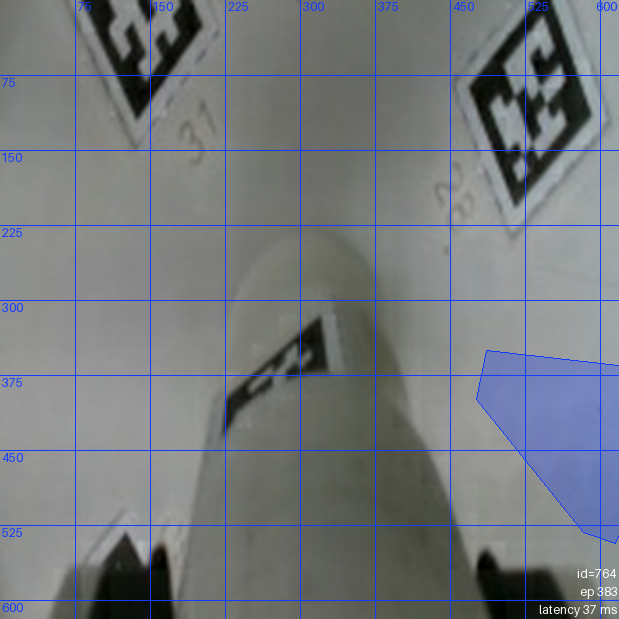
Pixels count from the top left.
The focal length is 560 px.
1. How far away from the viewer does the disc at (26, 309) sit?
13 cm
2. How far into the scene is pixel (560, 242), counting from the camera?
13 cm
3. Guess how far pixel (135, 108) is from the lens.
12 cm
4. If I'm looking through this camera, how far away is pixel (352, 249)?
13 cm
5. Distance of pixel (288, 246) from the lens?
13 cm
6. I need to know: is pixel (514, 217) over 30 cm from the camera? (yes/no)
no
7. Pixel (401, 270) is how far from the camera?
13 cm
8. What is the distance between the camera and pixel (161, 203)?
13 cm
